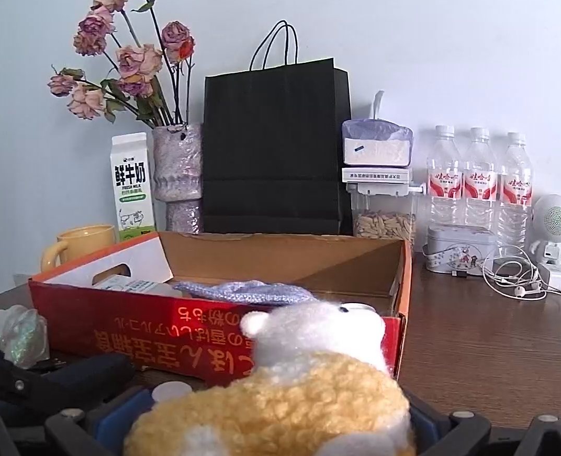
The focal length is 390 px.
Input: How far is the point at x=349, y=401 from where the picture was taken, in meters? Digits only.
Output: 0.089
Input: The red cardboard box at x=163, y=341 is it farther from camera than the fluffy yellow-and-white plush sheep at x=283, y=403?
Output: Yep
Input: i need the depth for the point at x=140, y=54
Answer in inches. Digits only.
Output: 23.3
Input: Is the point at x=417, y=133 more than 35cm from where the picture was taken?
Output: Yep
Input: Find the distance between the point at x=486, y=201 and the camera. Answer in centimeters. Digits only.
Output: 57.2
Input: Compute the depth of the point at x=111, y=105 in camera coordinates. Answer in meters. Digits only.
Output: 0.684
